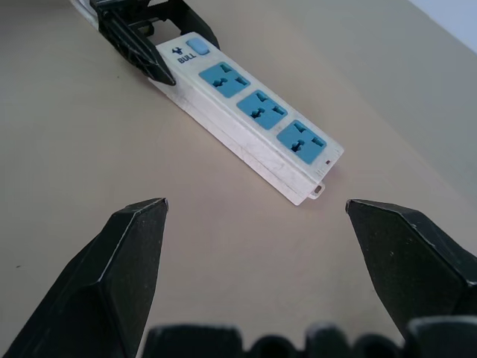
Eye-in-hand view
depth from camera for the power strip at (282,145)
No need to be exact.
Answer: Roughly 22cm.
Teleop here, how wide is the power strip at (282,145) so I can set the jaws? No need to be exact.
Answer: 6cm wide.
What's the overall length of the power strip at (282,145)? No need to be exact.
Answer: 17cm or so.
